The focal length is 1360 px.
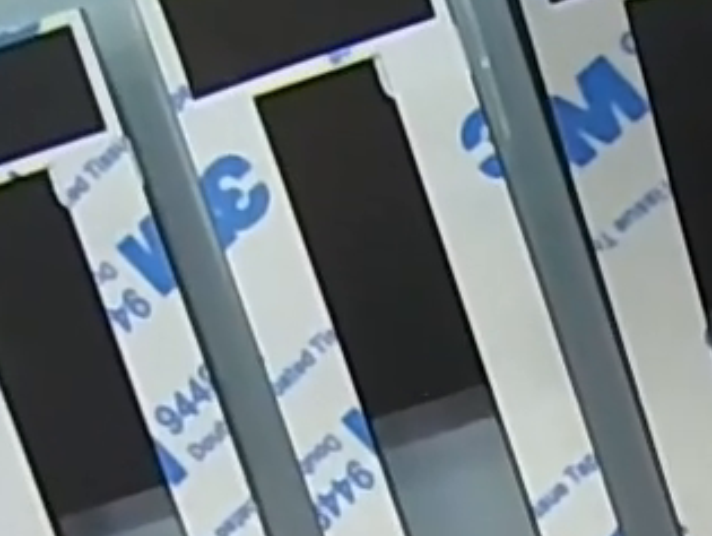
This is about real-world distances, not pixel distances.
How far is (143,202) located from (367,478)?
1.34 inches

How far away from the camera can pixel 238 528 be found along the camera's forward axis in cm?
13.2

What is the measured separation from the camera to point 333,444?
0.130 m

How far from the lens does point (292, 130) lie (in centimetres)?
12.9

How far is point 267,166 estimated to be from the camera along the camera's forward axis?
12.9cm

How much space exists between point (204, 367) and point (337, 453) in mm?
15

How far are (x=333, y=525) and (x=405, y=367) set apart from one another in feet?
0.056

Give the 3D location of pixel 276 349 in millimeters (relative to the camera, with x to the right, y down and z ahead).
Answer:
(-7, 8, 130)

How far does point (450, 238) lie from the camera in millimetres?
127

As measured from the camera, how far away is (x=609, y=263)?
0.377ft

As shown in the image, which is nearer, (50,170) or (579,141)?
(579,141)

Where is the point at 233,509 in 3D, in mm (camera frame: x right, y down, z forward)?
(-12, 23, 132)

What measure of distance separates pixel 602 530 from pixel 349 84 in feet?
0.159

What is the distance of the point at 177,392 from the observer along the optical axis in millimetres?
132

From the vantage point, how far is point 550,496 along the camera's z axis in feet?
0.421

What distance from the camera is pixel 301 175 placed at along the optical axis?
12.9 centimetres

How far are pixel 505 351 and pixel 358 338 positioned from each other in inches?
0.55

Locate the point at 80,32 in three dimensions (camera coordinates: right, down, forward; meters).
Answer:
(-0.026, -0.022, 0.131)

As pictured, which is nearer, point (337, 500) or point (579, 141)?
point (579, 141)
